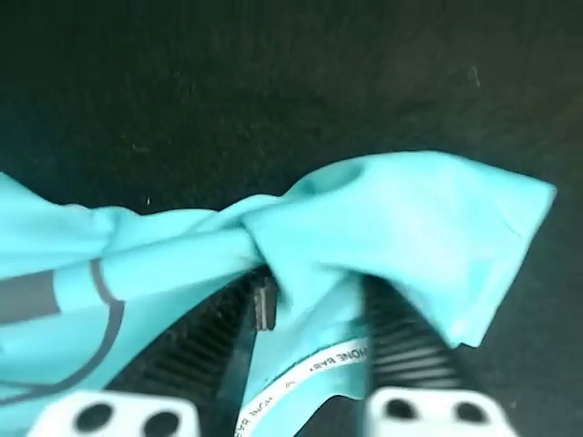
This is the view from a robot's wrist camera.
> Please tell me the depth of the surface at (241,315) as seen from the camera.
4.3 inches
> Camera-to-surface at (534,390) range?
7.5 inches
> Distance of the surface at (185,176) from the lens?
6.3 inches
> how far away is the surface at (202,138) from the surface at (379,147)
2.7 inches
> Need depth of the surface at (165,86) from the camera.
6.0 inches
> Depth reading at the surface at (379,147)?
6.3 inches
